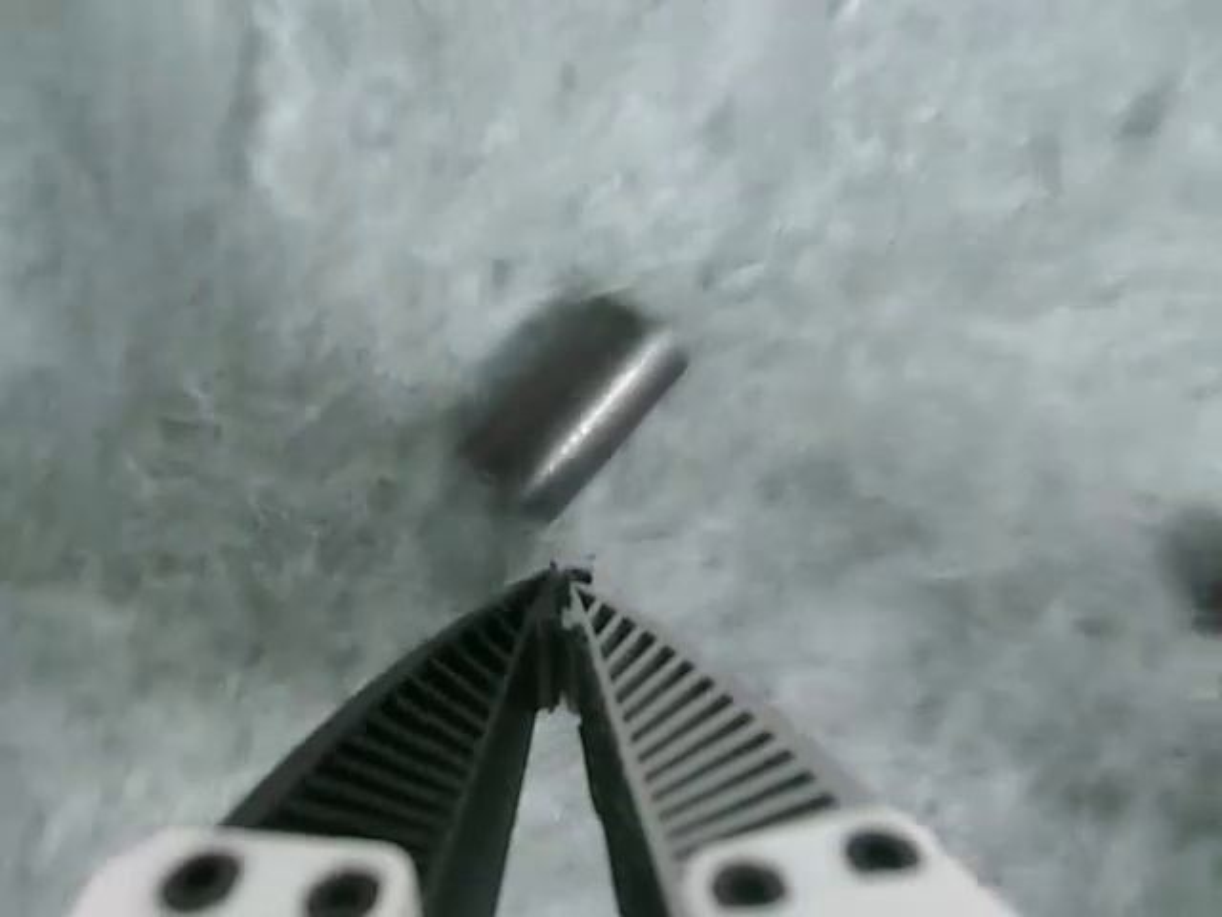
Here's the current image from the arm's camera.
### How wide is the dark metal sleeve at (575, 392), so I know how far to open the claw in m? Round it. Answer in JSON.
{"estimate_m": 0.04}

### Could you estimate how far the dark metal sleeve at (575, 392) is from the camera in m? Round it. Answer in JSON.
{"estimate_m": 0.13}

